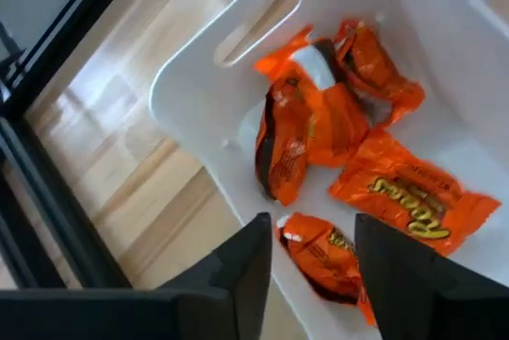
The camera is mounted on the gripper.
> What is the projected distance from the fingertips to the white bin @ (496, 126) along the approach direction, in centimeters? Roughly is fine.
6 cm
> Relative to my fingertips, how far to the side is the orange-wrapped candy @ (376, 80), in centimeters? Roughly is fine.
Right 4 cm
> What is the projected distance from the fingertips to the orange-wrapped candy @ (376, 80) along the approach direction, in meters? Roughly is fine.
0.09 m
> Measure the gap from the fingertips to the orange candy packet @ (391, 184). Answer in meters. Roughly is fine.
0.07 m
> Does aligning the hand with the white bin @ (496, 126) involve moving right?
Yes
